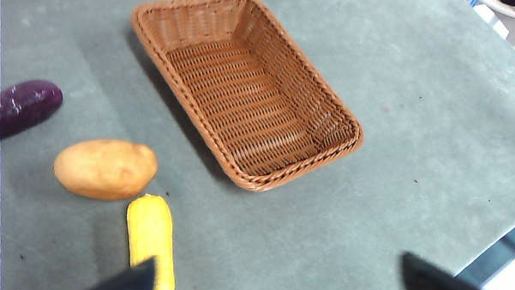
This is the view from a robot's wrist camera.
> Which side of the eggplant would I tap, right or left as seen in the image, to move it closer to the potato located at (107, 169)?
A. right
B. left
B. left
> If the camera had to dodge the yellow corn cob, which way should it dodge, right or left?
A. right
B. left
A. right
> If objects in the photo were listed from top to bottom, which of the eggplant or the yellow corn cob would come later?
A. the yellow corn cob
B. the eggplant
A. the yellow corn cob
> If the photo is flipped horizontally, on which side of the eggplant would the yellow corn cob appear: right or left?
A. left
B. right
A. left
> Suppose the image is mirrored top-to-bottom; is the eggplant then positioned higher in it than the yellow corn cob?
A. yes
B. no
B. no
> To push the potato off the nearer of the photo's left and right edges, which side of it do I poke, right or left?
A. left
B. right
B. right
